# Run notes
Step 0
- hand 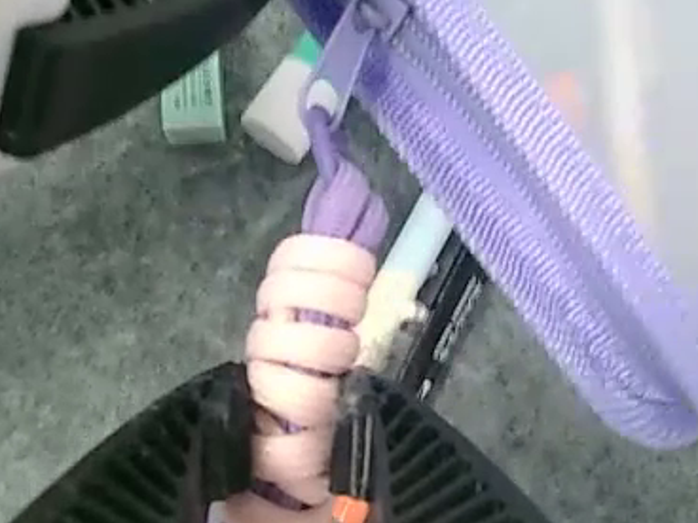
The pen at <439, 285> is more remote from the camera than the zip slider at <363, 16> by 9 centimeters.
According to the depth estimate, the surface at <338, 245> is 13 centimeters from the camera.
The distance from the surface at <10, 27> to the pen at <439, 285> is 16 centimeters.
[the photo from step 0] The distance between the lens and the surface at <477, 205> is 15 centimeters.
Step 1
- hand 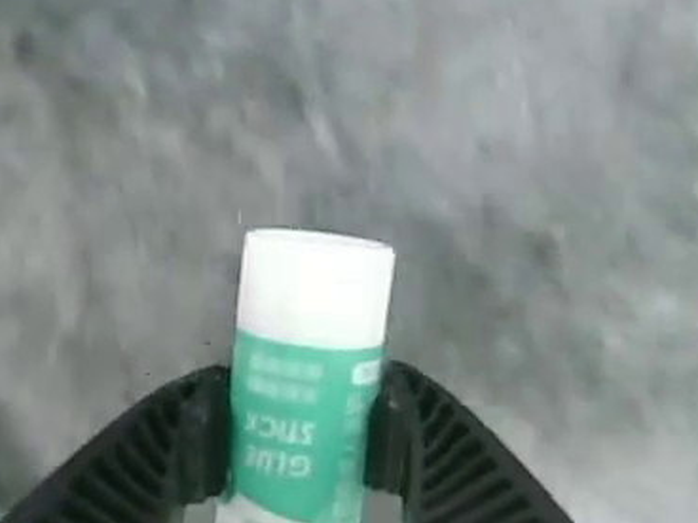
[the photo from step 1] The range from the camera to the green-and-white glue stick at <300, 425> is 12 centimeters.
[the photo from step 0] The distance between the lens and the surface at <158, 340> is 23 centimeters.
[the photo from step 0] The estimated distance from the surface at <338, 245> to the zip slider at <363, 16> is 4 centimeters.
